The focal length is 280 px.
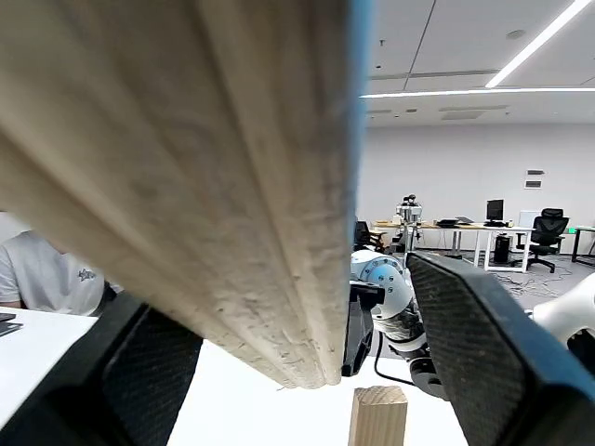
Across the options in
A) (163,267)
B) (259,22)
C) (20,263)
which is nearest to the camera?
(259,22)

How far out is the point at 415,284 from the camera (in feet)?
0.300

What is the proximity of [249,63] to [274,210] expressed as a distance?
0.017m

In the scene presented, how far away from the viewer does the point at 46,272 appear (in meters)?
0.967

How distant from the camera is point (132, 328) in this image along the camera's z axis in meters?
0.055

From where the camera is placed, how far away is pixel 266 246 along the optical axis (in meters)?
0.044

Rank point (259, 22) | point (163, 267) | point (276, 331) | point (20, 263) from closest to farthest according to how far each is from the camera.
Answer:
point (259, 22) → point (163, 267) → point (276, 331) → point (20, 263)

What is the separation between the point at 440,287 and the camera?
0.247 ft

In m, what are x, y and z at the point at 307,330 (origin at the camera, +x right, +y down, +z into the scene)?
(0.000, 0.023, 0.072)

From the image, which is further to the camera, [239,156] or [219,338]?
[219,338]

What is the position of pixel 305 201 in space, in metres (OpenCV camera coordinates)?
(0.000, -0.005, 0.038)

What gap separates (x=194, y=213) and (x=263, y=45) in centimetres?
2.2

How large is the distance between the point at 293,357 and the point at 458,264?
0.186 ft

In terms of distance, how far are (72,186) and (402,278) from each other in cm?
33.2

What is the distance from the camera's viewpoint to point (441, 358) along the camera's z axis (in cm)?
7.7

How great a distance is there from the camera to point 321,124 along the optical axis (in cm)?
3.1

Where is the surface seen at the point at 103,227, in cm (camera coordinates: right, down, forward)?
(-2.8, -0.2, 3.9)

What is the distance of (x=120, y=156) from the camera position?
0.032 metres

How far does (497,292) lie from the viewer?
0.063 metres

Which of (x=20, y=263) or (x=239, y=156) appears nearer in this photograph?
(x=239, y=156)

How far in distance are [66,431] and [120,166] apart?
44 mm

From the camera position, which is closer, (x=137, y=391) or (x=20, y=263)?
(x=137, y=391)
